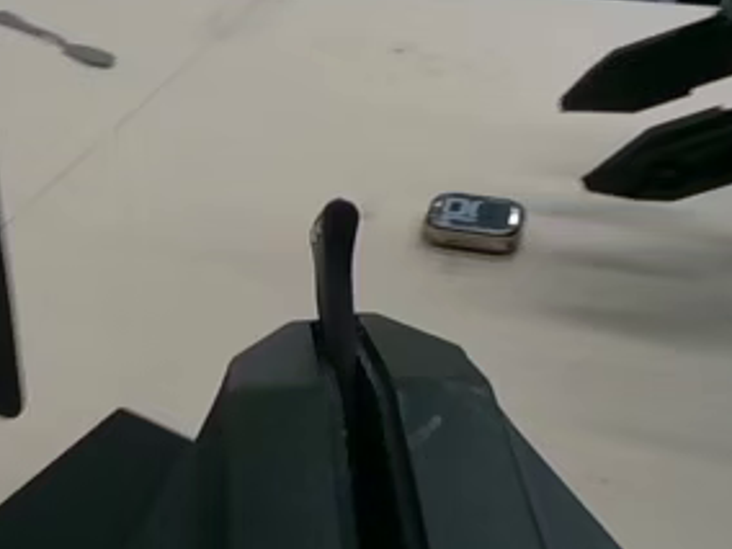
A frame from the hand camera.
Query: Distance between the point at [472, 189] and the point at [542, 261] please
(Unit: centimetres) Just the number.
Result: 6.6
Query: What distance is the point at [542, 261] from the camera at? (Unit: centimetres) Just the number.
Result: 42.2
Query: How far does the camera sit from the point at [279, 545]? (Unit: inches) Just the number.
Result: 2.5
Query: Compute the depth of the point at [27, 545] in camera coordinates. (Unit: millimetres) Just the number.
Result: 277
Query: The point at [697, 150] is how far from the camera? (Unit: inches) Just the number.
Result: 14.8
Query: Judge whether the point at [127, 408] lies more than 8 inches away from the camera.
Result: Yes.
